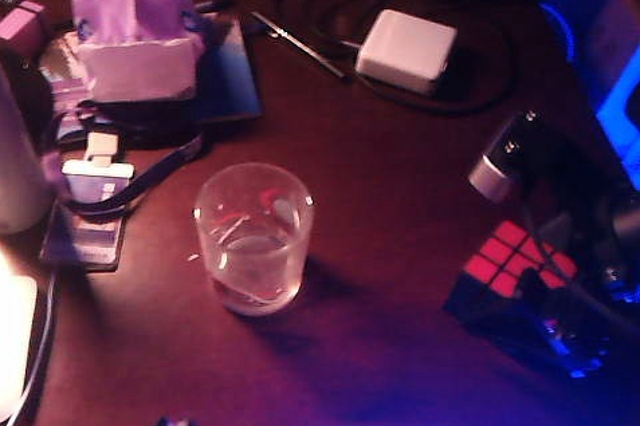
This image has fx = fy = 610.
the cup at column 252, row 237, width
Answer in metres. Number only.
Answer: 0.08
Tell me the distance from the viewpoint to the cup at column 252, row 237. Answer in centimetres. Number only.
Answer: 48
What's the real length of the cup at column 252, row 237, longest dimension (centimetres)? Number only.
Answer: 11
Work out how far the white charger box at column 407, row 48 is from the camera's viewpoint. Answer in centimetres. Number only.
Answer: 59
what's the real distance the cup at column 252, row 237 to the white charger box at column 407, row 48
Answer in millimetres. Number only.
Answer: 258
